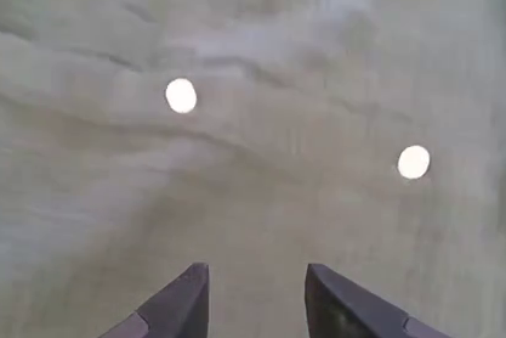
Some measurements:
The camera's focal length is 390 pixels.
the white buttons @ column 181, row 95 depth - 16 cm.
